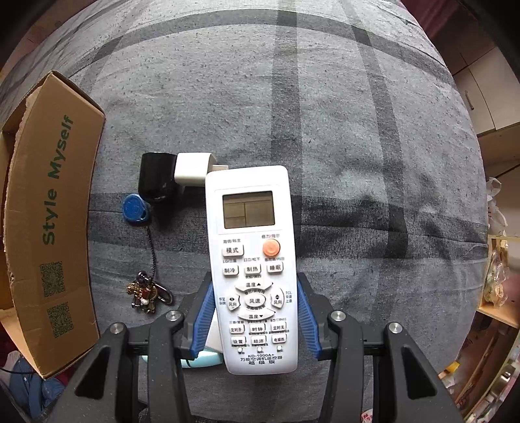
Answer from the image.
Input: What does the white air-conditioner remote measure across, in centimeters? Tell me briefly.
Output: About 4.5 centimeters, judging by the image.
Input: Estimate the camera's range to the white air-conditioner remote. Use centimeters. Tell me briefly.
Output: The camera is 10.5 centimeters from the white air-conditioner remote.
